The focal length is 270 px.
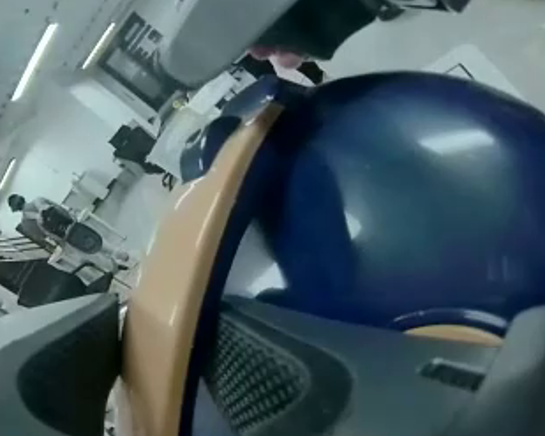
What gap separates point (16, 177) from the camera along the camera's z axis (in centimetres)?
348.0

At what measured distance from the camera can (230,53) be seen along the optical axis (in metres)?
0.080

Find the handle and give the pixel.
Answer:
(166, 308)

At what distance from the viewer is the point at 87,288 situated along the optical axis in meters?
2.052

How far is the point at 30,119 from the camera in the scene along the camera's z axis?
3.176 m

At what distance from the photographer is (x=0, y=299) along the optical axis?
6.123ft
